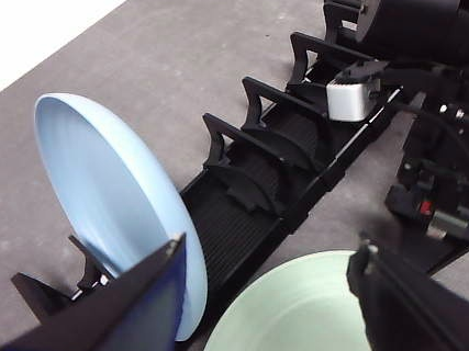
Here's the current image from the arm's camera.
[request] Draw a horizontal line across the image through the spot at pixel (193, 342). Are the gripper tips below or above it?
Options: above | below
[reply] above
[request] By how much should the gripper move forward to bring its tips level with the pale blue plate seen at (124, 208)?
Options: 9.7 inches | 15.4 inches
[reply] 9.7 inches
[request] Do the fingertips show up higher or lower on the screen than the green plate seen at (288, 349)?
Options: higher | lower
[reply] higher
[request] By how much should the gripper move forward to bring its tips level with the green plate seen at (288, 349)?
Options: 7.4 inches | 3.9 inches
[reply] 7.4 inches
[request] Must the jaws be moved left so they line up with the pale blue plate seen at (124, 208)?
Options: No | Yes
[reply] Yes
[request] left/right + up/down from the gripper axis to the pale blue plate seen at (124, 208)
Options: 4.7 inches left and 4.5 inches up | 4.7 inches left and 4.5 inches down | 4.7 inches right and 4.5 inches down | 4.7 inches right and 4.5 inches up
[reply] 4.7 inches left and 4.5 inches down
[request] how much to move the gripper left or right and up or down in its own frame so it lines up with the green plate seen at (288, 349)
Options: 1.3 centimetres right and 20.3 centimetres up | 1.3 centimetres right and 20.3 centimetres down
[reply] 1.3 centimetres right and 20.3 centimetres down
